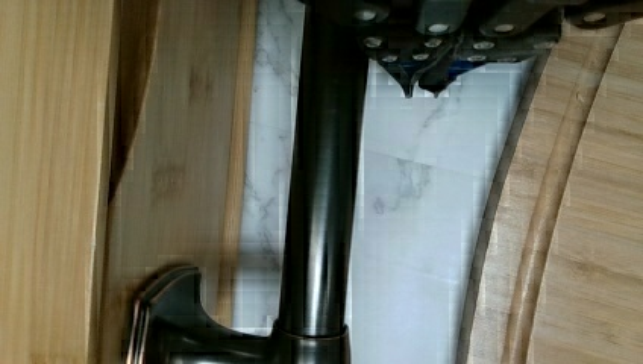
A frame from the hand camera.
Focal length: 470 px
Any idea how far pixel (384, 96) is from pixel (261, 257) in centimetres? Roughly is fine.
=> 10
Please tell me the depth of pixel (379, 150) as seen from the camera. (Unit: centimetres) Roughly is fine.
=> 23
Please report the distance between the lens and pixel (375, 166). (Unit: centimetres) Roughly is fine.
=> 23
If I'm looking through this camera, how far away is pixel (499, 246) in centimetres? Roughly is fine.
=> 21
